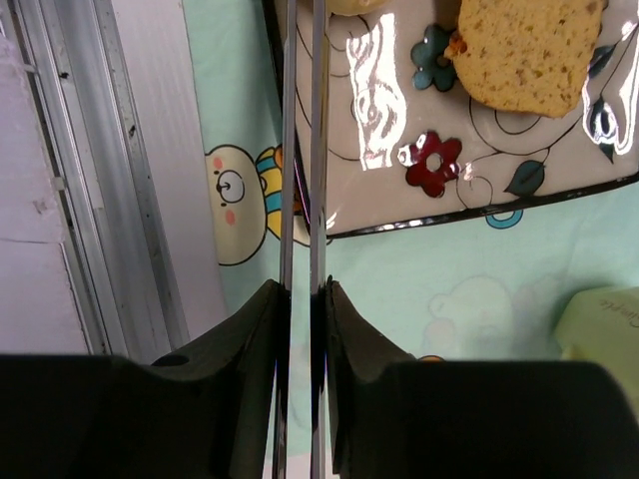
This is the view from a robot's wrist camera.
camera-nearest of the spot at pixel (149,317) and the spot at pixel (411,52): The spot at pixel (411,52)
distance from camera to the spot at pixel (412,212): 23 centimetres
spatial distance the spot at pixel (114,269) to the spot at pixel (548,188): 27 centimetres
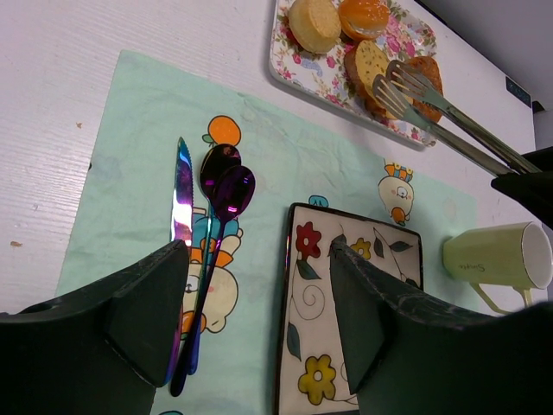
camera-nearest of the spot at pixel (25,115) and the spot at pixel (416,91): The spot at pixel (25,115)
distance from camera to the spot at pixel (508,204): 63 centimetres
spatial distance the spot at pixel (416,91) to the spot at pixel (257,334): 30 centimetres
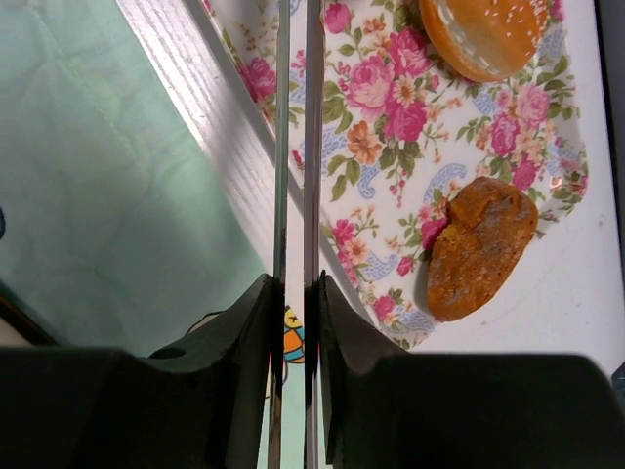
distance from camera to the spot at pixel (11,166): 15 centimetres
spatial distance the spot at pixel (209,288) to the spot at pixel (41,239): 8 centimetres
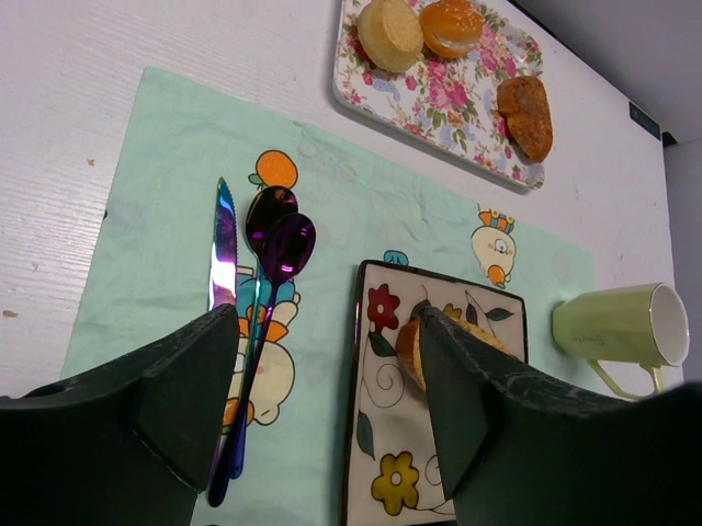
distance from camera to the spot at pixel (332,219): 36 centimetres
spatial distance the spot at pixel (635,65) to the spot at pixel (275,479): 77 centimetres
